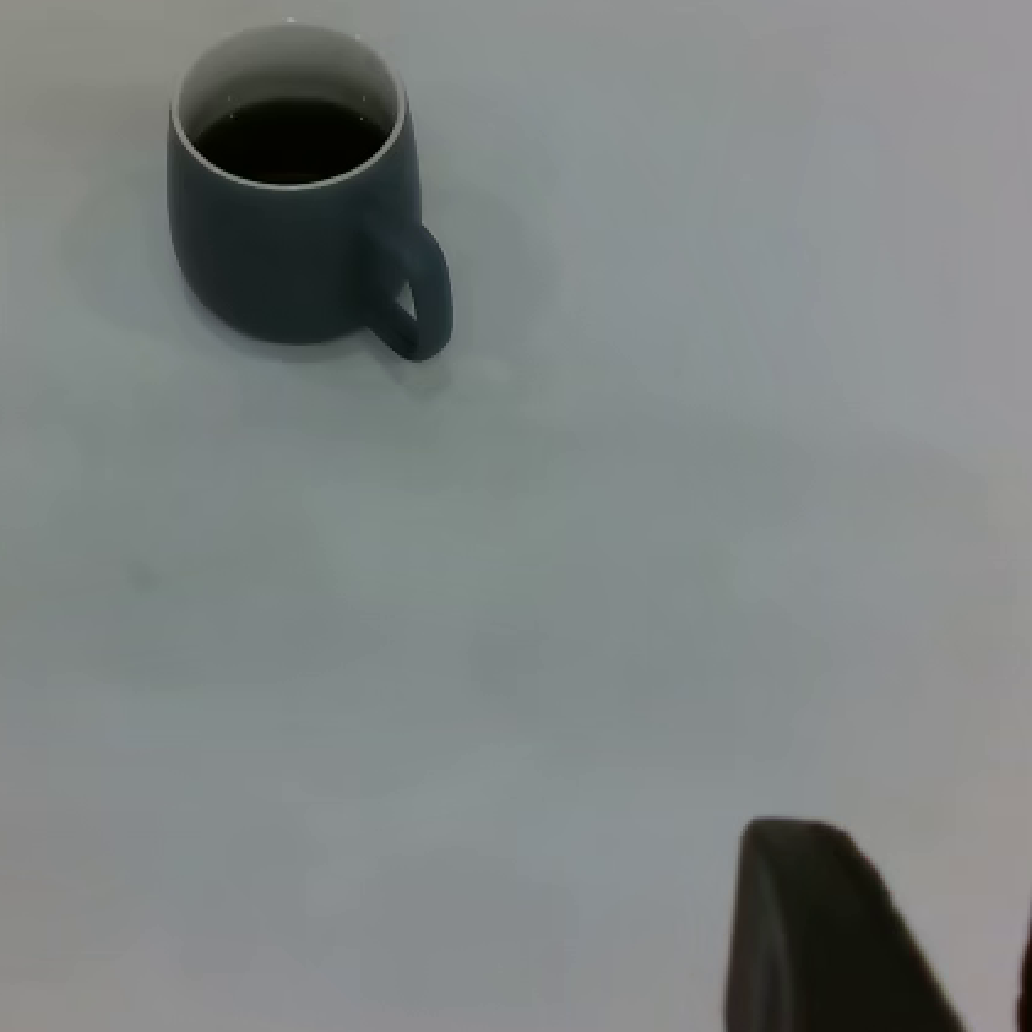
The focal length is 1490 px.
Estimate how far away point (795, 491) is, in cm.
55.0
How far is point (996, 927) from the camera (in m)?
0.47
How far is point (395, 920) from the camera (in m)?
0.47
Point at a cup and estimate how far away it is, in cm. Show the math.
Pixel: (297, 231)
Edges: (255, 27), (330, 340)
Span in pixels = √((330 - 255)² + (340 - 27)²) = 322 px
Physical span ≈ 11.5 cm
Depth = focal length × physical span / span in pixels = 1490 × 11.5 / 322 = 53.2 cm
